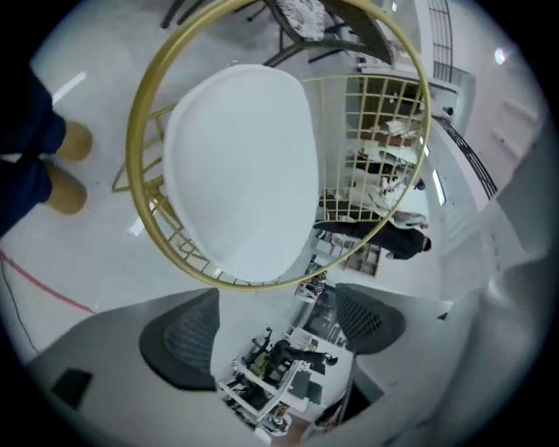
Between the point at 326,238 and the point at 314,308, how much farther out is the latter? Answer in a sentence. The gap is 1.74 m.
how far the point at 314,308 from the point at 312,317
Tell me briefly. roughly 0.31 m
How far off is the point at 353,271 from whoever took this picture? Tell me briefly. Close to 2.00 m.
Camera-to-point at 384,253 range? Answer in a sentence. I'd say 1.99 m.
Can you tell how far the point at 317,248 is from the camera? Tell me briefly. Around 2.15 m.
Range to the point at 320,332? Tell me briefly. Estimated at 3.53 m.
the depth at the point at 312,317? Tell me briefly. 3.85 m.
